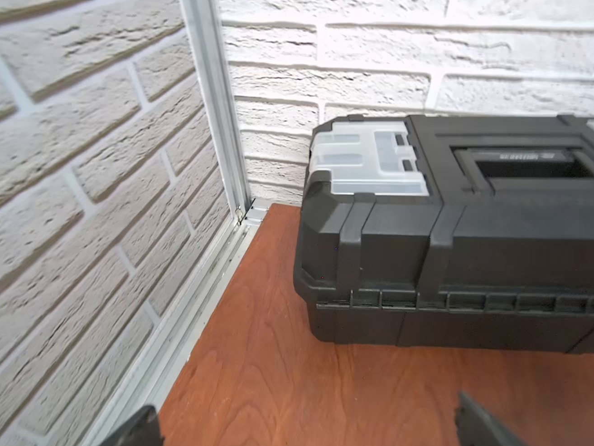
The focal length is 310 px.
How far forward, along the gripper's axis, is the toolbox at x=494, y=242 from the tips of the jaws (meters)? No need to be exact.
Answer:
0.14m
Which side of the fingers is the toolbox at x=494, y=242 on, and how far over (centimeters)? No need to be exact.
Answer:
14cm to the right
